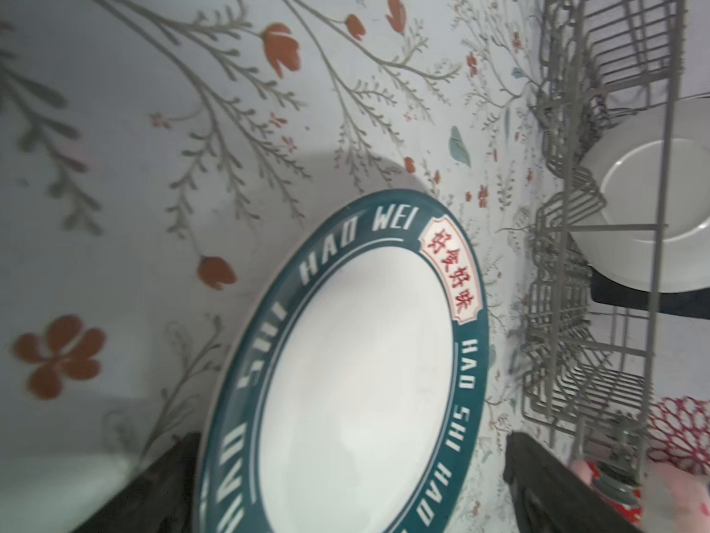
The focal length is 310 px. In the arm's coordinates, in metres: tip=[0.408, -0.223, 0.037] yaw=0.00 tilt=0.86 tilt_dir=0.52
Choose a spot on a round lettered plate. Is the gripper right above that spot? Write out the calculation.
Round lettered plate: at (355, 380)
Going straight down, the gripper lands at: (310, 413)
Error right in the image ≈ 0.023 m
Error up in the image ≈ 0.005 m
Image right, in the arm's axes = (cos(yaw), sin(yaw)) = (cos(0.00), sin(0.00)) = (1.000, 0.000)
Image up, in the arm's axes = (-sin(yaw), cos(yaw)) = (0.000, 1.000)
Move = error right × image right + error up × image up = 0.023 × (1.000, 0.000) + 0.005 × (0.000, 1.000) = (0.023, 0.005) m
Target = tip + move = (0.408, -0.223) + (0.023, 0.005) = (0.431, -0.218) m
Distance to move = √(0.023² + 0.005²) = 0.024 m
Lined up (within 0.02 m)? 0.024 ≥ 0.02, so no
